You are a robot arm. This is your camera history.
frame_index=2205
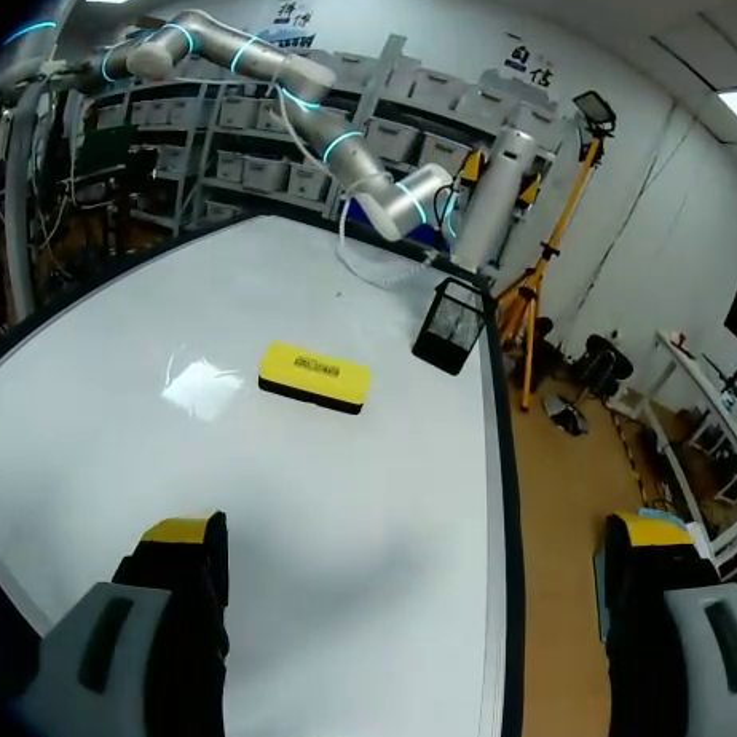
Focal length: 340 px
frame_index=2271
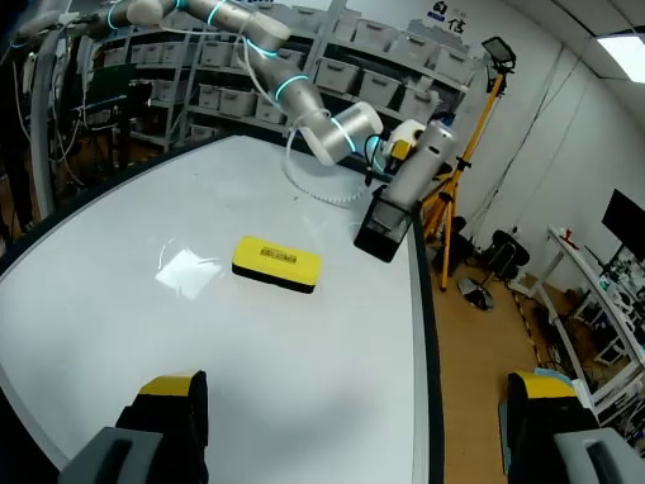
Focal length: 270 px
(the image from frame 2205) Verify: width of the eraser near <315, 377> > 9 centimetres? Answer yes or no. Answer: no
